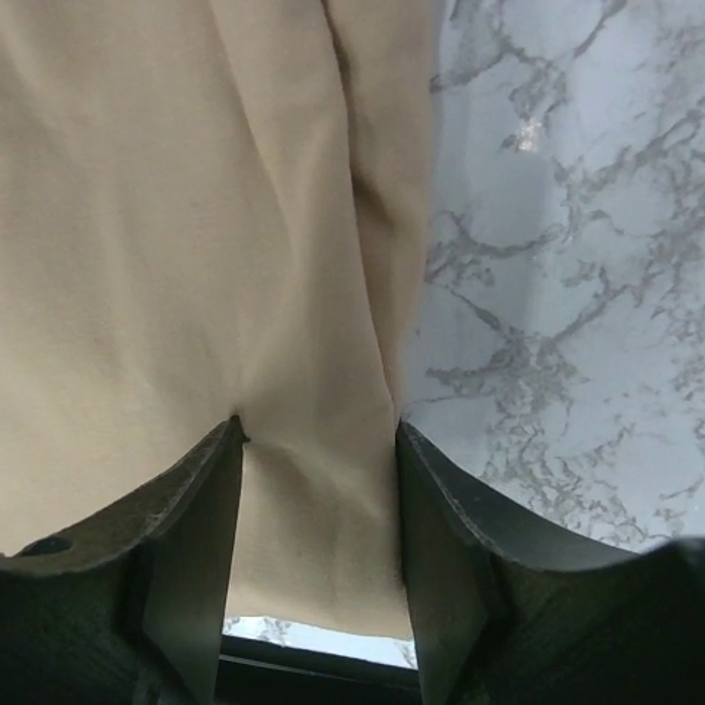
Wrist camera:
fingertips → the tan-beige soft cloth t-shirt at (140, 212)	6.9 centimeters
